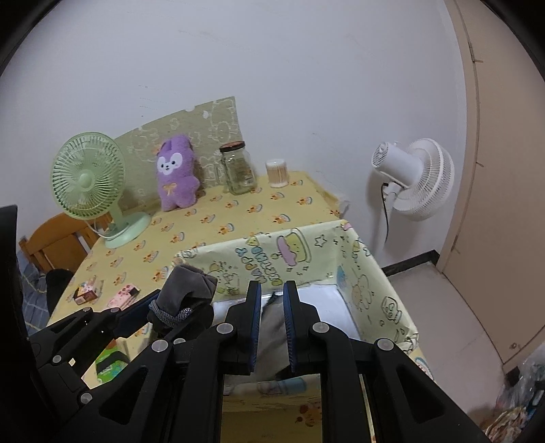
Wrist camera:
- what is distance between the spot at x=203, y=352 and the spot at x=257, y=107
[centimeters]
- approximately 66.4 cm
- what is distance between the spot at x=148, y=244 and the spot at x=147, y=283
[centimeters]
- approximately 15.5 cm
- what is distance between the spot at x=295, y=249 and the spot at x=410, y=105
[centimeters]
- approximately 81.6 cm
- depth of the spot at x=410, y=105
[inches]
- approximately 22.5 in
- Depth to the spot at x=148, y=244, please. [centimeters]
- approximately 45.9 cm
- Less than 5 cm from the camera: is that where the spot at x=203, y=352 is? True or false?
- false
